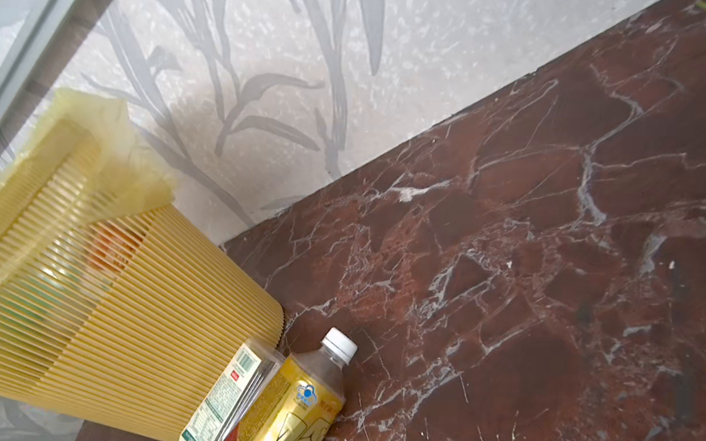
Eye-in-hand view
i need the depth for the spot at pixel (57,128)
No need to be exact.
The estimated depth of the spot at pixel (57,128) from the camera is 286 mm.
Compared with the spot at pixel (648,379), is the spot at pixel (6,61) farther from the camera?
Yes.
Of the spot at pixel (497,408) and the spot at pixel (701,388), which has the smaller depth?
Between the spot at pixel (497,408) and the spot at pixel (701,388), the one that comes first in depth is the spot at pixel (701,388).
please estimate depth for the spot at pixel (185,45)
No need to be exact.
The camera is separated from the spot at pixel (185,45) by 514 mm.
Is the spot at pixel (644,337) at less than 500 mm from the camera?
Yes.
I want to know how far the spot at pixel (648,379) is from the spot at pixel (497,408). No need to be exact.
The spot at pixel (648,379) and the spot at pixel (497,408) sit about 88 mm from each other.
